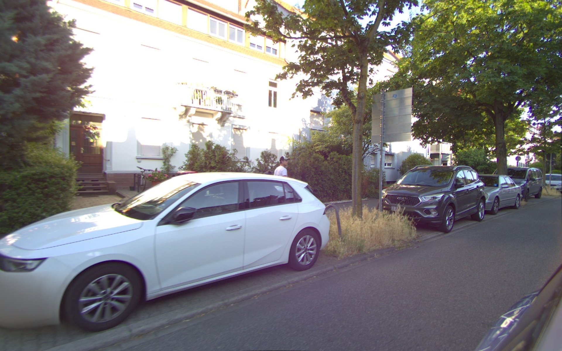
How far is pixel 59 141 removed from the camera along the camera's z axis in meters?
12.4

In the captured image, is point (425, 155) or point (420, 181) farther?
point (425, 155)

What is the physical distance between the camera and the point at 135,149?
14.3m

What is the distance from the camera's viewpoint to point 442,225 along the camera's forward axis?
7.34m

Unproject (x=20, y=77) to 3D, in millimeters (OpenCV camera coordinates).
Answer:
(-4446, -1570, 5034)

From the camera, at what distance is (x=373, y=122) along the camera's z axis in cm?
742

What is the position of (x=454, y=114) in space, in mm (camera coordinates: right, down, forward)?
(7589, -2391, 12467)

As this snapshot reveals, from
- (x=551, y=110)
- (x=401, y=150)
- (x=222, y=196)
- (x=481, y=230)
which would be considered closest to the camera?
(x=222, y=196)

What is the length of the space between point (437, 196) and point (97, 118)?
14.8m

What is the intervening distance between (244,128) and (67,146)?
30.3ft

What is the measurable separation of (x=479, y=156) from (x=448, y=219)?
31.1 meters

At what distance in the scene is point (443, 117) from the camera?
1656cm

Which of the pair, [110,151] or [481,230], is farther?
[110,151]

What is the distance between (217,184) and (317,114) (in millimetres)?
19900

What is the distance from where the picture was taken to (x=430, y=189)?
288 inches

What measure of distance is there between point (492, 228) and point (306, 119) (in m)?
15.2

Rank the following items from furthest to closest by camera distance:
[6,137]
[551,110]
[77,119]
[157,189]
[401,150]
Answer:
[401,150]
[551,110]
[77,119]
[6,137]
[157,189]

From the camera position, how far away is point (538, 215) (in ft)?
33.0

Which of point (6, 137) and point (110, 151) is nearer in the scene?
point (6, 137)

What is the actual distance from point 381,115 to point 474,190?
4.07 meters

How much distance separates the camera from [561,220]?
29.2ft

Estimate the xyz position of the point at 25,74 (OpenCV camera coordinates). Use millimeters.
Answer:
(-4492, -1676, 5189)

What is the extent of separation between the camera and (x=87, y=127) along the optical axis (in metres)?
13.8
